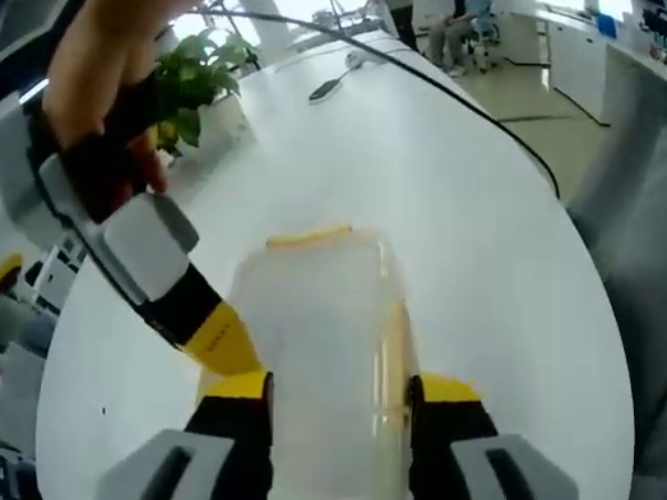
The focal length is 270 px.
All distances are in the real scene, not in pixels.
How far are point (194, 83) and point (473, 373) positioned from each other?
628mm

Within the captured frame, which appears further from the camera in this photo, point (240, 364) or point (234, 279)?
point (234, 279)

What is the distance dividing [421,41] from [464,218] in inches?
157.19

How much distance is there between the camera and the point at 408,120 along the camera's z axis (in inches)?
14.61

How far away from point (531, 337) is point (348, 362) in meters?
0.14

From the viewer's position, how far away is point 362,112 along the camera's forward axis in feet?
1.44

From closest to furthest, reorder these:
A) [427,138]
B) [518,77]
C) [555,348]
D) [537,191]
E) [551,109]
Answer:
[555,348] → [537,191] → [427,138] → [551,109] → [518,77]

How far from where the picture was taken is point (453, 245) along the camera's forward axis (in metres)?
0.22

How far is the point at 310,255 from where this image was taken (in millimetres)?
267

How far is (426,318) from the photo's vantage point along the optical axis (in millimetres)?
188

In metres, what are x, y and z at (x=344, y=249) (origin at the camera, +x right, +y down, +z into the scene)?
(0.011, -0.001, 0.257)

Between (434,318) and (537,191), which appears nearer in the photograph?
(434,318)

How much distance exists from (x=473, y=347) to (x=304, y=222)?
0.22 metres

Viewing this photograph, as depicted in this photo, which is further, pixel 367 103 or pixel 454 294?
pixel 367 103

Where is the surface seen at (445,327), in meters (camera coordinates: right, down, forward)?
(0.082, 0.056, 0.179)

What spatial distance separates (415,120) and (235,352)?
1.293ft

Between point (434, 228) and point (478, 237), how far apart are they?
0.04m

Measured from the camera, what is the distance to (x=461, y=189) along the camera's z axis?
0.25 m

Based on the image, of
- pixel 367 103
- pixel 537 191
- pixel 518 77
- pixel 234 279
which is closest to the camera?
pixel 537 191

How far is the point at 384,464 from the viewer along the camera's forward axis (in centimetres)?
13.3

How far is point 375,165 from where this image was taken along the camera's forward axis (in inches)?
12.73

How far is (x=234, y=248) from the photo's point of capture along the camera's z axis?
321 mm

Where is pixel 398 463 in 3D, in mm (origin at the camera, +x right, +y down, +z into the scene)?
(41, 140, 131)
